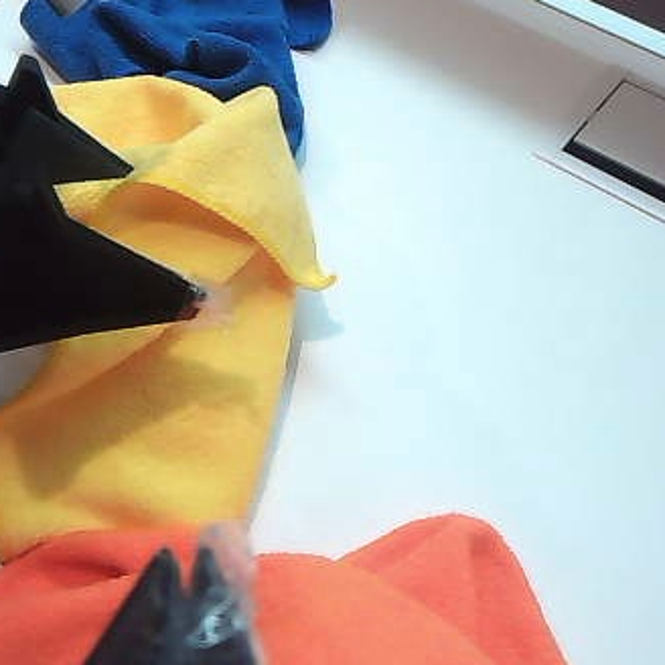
What's the sideways correction so the jaws line up with the orange cloth at (428, 611)? (Unit: centimetres) Format: JSON Use signs: + is left.
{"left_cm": -5.7}

Measure the sideways offset of the yellow rag from the jaws. (Unit: centimetres) Format: JSON Count left as positive.
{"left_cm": 4.7}

Distance from the jaw tips to the yellow rag along the approach axis? (Unit: centimetres) Format: JSON
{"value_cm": 19.3}

How far do you have to raise or lower the gripper, in its own frame, to point straight at the orange cloth at (428, 611)? (Unit: centimetres) Format: JSON Positive means up.
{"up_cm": -19.1}

What forward distance along the approach axis separates the fingertips from the orange cloth at (428, 611)? (Unit: centimetres) Format: JSON
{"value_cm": 13.0}

